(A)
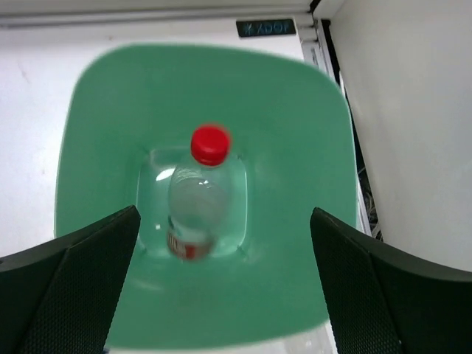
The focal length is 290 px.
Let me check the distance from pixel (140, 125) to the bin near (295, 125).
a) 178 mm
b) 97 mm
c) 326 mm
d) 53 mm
a
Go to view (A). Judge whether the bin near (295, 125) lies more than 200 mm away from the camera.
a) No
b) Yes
b
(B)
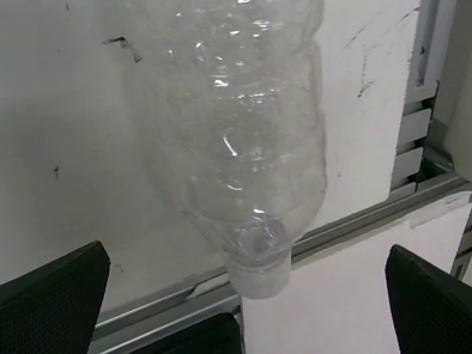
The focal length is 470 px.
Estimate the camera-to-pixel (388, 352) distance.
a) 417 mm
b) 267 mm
a
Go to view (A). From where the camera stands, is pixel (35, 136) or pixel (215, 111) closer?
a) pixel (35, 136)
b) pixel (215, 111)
b
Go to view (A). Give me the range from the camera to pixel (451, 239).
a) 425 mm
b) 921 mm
a
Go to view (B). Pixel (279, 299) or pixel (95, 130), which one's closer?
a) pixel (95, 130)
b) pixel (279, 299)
a
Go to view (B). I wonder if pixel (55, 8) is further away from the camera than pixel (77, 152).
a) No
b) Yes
a
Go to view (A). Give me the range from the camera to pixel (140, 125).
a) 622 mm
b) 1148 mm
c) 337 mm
c
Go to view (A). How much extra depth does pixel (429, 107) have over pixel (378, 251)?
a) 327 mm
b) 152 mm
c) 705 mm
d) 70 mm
a
